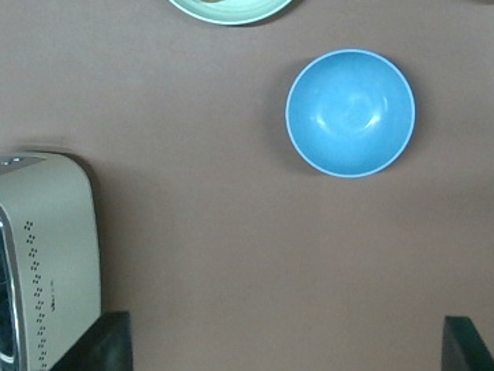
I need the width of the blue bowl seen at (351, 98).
Approximately 13.7 centimetres.
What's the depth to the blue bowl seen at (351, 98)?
Approximately 59.6 centimetres.
